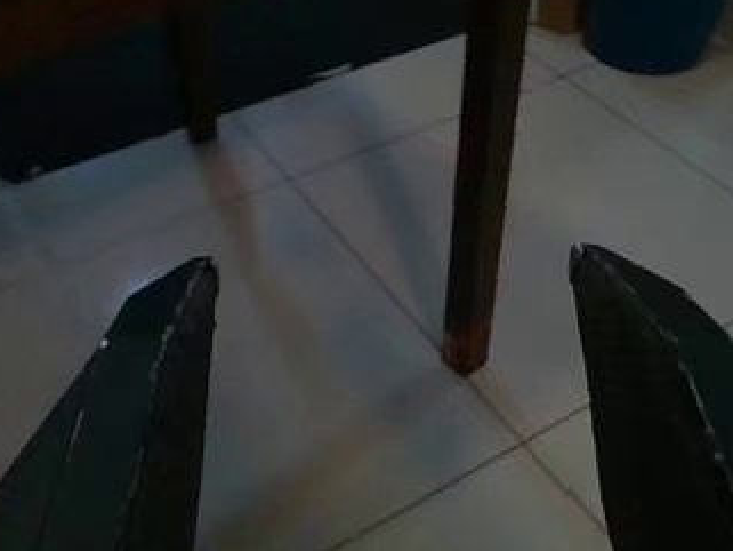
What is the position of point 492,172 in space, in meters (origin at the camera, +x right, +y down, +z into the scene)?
(0.120, -0.100, 0.902)

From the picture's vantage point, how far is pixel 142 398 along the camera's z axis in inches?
3.17

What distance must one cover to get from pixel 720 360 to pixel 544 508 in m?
0.953

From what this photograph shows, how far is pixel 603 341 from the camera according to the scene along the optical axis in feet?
0.345

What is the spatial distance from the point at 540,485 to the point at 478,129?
39.0 cm

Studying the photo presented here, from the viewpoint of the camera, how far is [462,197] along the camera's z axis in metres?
0.940

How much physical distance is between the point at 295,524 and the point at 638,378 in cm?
92.0

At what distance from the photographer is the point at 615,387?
100 millimetres

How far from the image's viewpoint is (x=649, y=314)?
9.4 centimetres

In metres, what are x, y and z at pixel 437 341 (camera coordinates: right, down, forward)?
(0.084, 0.077, 1.145)

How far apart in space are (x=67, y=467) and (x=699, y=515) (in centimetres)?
5.2

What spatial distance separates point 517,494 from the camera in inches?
39.65

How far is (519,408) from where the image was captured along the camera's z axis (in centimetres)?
108.4

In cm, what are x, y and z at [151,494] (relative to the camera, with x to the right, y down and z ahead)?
(-1.8, 1.8, 7.9)

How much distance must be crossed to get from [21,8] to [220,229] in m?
0.804

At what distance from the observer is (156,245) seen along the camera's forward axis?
1.248 metres

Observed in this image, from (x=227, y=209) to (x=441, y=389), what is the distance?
1.355 feet

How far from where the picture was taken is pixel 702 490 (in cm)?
8.1
